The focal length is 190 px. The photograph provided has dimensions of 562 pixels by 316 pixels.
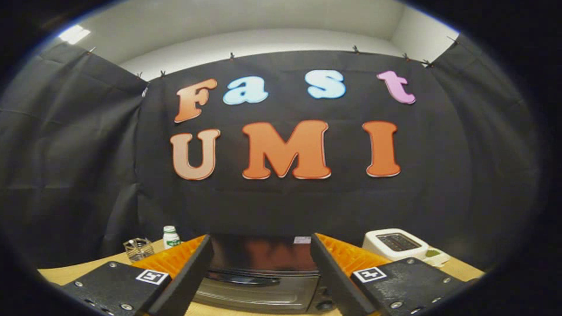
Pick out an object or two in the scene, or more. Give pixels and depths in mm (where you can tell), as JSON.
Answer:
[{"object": "small plate", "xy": [436, 255]}, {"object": "dark toaster oven", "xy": [260, 272], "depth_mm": 267}, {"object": "small wire holder", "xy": [138, 248]}, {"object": "white pop-up toaster", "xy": [395, 243], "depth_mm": 367}, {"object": "green label", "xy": [171, 236], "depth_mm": 466}]

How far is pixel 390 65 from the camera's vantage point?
2.750 ft

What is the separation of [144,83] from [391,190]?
1.606 m

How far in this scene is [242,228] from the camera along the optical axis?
78.2cm

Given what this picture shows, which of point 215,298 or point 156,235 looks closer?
point 215,298

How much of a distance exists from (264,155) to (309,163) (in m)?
0.196

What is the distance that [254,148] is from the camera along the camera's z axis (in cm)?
83.8

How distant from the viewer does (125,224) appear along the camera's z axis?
74.9 cm

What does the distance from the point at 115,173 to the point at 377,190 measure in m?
1.327

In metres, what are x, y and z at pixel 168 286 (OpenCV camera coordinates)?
(-0.052, 0.070, 0.059)

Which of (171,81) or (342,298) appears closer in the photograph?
(342,298)

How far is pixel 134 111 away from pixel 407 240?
1474 mm

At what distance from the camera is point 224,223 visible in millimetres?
797

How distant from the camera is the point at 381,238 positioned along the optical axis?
42.4 centimetres

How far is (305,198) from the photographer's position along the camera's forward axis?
0.771 meters

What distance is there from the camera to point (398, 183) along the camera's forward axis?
72.5 cm

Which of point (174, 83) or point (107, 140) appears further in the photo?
point (174, 83)

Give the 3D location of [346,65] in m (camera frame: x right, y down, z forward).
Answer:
(0.358, -0.561, 0.864)
